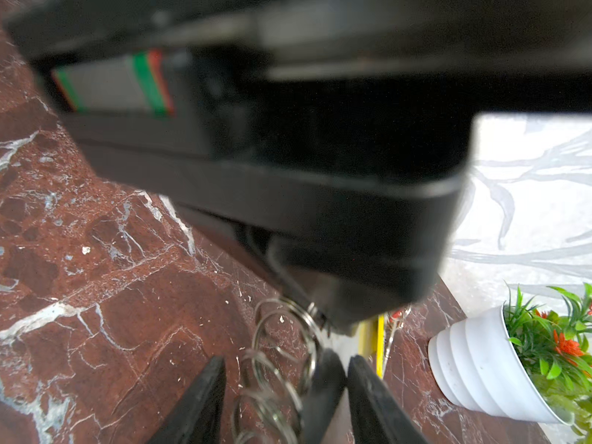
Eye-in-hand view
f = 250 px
Prompt: Tell me which of point 519,206 and point 561,332 sits nearer to the lens.
Response: point 561,332

Prompt: How far away from the viewer does point 545,298 sit? Use centimeters. Number only.
Response: 48.2

Prompt: Depth reading at point 544,430? Use centimeters. Number only.
Response: 51.3

Prompt: From point 561,332, how far is point 545,298? Use centimeters. Number only.
Response: 24.2

Prompt: Report the depth value at point 437,425. Use centimeters. Number only.
Response: 33.9

Prompt: Find the distance between point 518,221 and the camera. Use centimeters. Number only.
Response: 48.6

